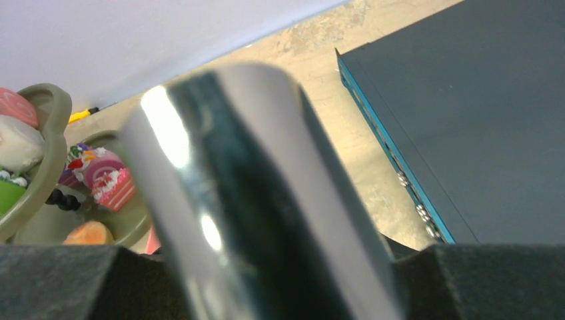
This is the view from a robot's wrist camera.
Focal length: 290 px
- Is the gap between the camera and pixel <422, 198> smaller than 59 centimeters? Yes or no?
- yes
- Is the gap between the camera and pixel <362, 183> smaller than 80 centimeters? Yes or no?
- yes
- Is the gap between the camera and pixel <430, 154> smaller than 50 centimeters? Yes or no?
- yes
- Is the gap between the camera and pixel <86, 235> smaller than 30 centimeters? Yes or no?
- no
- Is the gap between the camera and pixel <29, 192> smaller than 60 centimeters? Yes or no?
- yes
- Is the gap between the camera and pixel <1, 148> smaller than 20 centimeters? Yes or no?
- no
